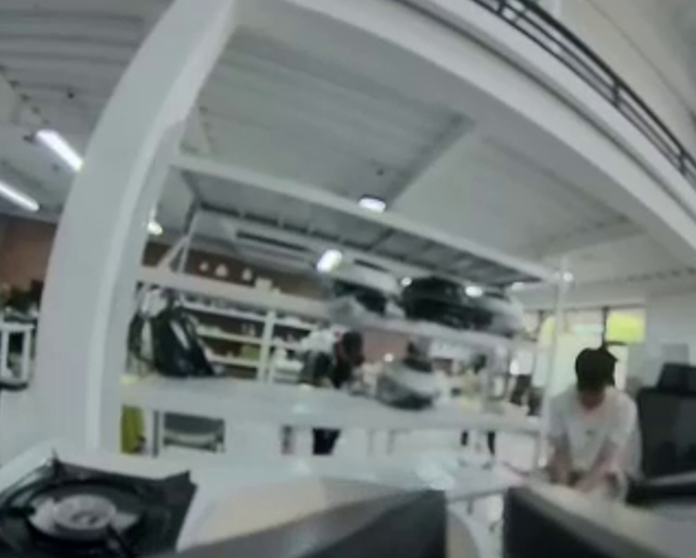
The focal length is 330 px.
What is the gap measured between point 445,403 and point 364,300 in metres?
0.856

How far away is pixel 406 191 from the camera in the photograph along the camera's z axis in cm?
276.8

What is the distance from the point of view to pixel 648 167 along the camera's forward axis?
65.23 inches

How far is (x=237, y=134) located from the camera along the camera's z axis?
2958 millimetres

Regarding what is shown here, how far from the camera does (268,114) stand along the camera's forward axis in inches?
101.34

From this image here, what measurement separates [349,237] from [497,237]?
2.622 meters

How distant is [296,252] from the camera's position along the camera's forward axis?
5.855 metres

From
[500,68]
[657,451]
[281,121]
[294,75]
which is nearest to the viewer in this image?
[657,451]

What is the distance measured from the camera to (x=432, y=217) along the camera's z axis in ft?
12.147

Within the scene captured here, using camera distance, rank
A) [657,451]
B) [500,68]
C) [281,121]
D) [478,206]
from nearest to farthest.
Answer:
[657,451]
[500,68]
[281,121]
[478,206]

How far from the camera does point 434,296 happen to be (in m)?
1.398

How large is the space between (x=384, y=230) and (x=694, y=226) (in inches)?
112.05

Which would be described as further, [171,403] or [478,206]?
[478,206]

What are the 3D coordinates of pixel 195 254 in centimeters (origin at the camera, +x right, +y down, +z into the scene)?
(-250.0, -41.9, 565.6)

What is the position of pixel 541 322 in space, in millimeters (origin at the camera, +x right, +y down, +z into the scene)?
(3391, 736, 5107)

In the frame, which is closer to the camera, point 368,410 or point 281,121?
point 368,410

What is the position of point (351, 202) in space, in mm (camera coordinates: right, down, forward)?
(6, -300, 1331)

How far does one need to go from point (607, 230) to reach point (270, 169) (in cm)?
341.7

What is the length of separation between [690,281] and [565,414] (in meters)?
3.598

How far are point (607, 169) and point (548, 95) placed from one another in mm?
606

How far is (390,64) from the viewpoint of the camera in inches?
58.62

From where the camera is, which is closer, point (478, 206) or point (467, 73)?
point (467, 73)

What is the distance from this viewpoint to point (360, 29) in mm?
1334
